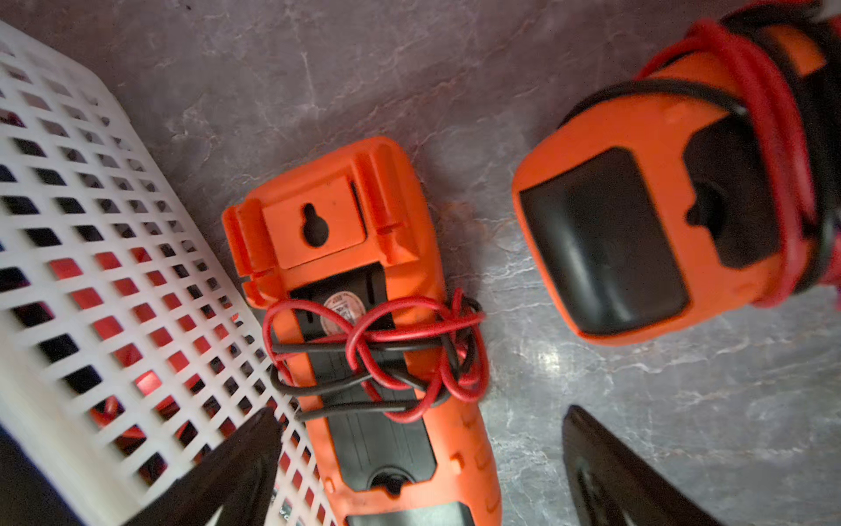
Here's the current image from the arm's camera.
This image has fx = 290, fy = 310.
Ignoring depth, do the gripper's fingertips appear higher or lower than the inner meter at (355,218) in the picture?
Lower
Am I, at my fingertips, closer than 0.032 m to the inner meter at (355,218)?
No
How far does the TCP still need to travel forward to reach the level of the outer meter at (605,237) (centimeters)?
Approx. 2.5 cm
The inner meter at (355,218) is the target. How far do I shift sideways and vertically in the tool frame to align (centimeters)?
2.3 cm to the left, 5.2 cm up
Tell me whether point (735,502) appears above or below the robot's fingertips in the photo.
Below
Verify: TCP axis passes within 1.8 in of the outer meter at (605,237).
No
